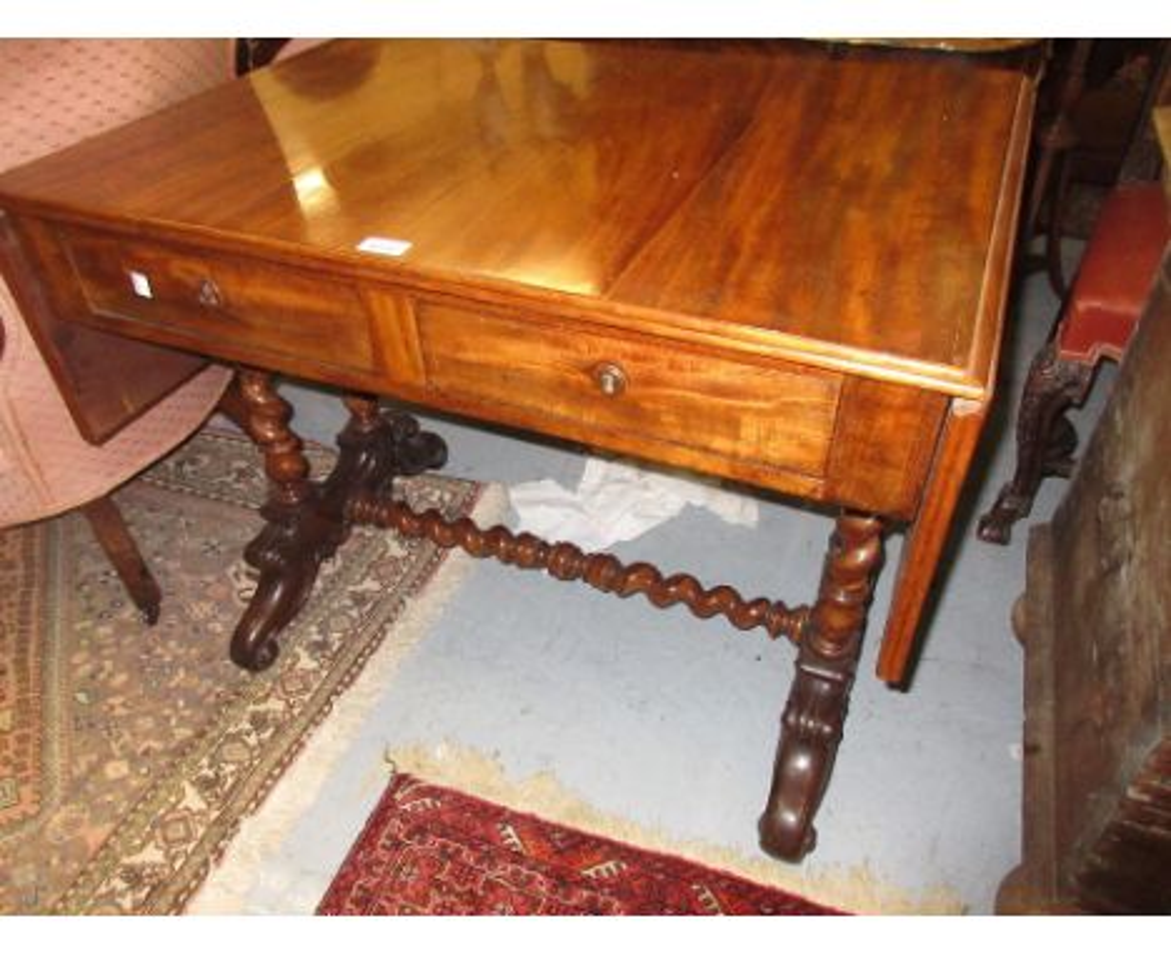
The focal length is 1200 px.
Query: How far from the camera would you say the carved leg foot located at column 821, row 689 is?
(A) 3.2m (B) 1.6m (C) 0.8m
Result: (B)
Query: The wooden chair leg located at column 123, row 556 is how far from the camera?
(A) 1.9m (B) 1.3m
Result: (A)
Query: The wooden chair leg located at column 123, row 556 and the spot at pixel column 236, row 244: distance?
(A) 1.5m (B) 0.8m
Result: (B)
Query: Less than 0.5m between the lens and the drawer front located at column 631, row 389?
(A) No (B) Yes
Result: (A)
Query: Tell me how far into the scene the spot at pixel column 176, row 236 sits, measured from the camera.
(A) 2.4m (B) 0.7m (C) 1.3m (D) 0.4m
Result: (C)
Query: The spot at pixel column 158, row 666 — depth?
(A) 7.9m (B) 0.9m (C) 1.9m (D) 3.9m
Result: (C)
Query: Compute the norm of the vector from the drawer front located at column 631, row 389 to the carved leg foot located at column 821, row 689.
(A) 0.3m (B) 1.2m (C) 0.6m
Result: (C)
